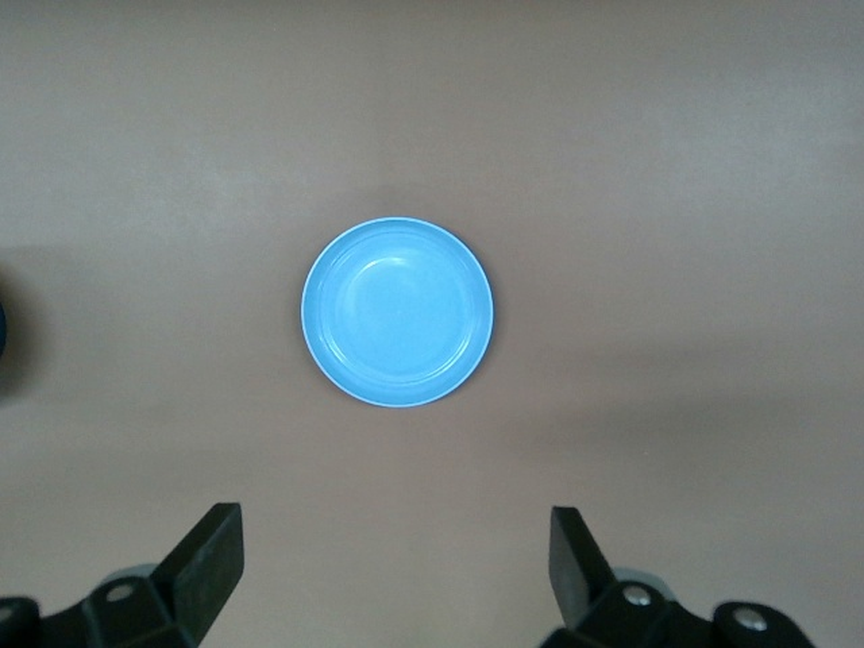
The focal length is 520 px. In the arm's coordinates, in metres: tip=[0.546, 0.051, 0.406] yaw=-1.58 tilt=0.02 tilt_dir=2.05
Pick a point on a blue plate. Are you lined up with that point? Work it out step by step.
Blue plate: pixel (397, 316)
Going straight down, the gripper lands at: (428, 334)
Offset right in the picture ≈ -0.033 m
Offset up in the picture ≈ 0.021 m
Picture right, in the arm's axes = (cos(yaw), sin(yaw)) = (cos(-1.58), sin(-1.58)) = (-0.009, -1.000)
Picture up, in the arm's axes = (-sin(yaw), cos(yaw)) = (1.000, -0.009)
Move = offset right × picture right + offset up × picture up = -0.033 × (-0.009, -1.000) + 0.021 × (1.000, -0.009) = (0.021, 0.033) m
New position = tip + move = (0.546, 0.051) + (0.021, 0.033) = (0.567, 0.084) m
Length of the move = √(0.021² + 0.033²) = 0.039 m
Lined up (within 0.02 m)? 0.039 ≥ 0.02, so no
